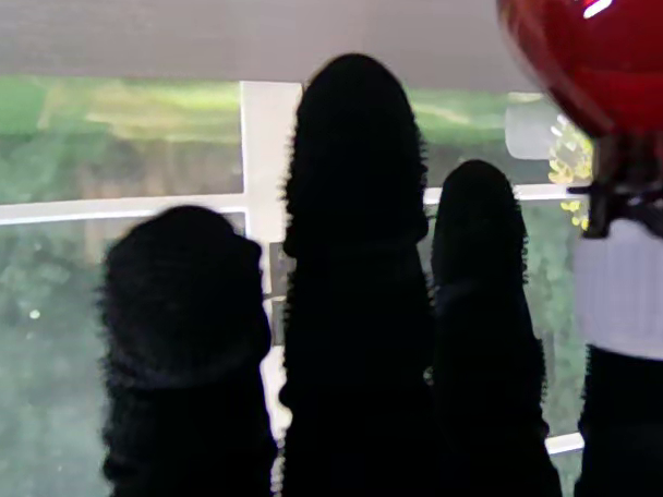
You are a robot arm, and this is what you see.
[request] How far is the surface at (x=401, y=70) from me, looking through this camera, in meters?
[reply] Somewhere near 0.40 meters.
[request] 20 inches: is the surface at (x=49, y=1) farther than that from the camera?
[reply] no
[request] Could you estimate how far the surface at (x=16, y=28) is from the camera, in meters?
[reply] 0.34 meters.
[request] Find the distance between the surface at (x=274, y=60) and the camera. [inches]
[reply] It's about 15 inches away.
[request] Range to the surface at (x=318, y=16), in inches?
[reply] I'd say 12 inches.
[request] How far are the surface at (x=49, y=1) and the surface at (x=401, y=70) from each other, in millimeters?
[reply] roughly 201 millimeters
